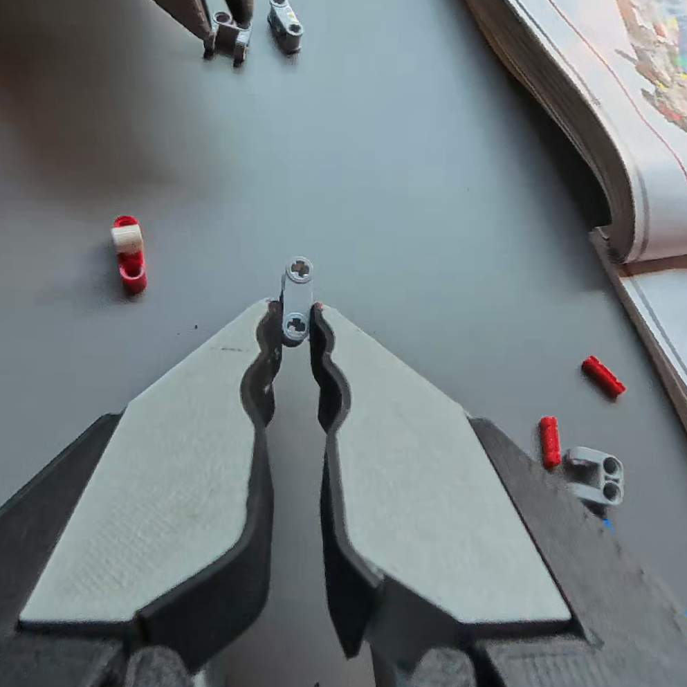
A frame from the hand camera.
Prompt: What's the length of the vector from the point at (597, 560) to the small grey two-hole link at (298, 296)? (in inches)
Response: I get 3.7 inches.

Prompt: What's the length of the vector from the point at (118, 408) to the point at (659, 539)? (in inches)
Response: I get 6.7 inches.

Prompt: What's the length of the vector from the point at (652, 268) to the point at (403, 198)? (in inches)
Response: I get 3.8 inches.

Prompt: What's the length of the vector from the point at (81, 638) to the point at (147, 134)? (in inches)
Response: I get 7.0 inches.

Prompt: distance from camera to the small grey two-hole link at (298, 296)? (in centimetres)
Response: Roughly 14.6 centimetres.

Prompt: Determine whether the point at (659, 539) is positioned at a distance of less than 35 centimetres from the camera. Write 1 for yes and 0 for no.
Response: 1

